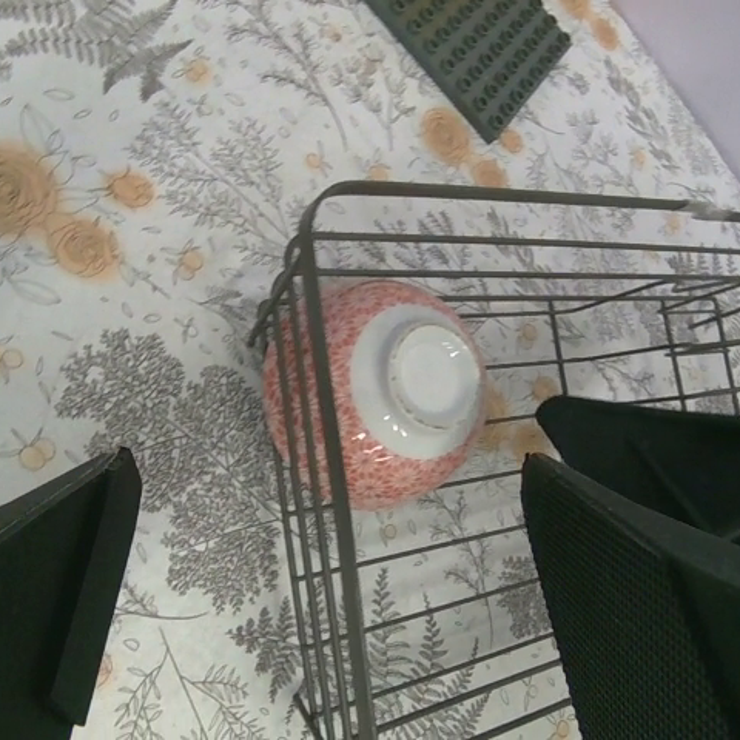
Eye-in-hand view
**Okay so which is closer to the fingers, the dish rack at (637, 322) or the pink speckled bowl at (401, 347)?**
The pink speckled bowl.

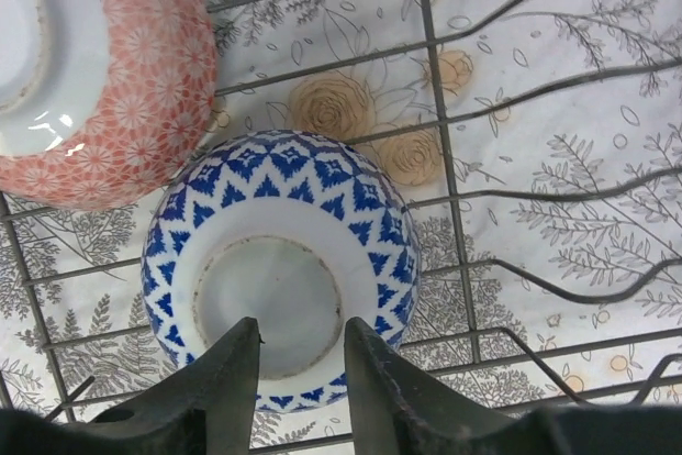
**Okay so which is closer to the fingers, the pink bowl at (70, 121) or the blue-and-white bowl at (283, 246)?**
The blue-and-white bowl.

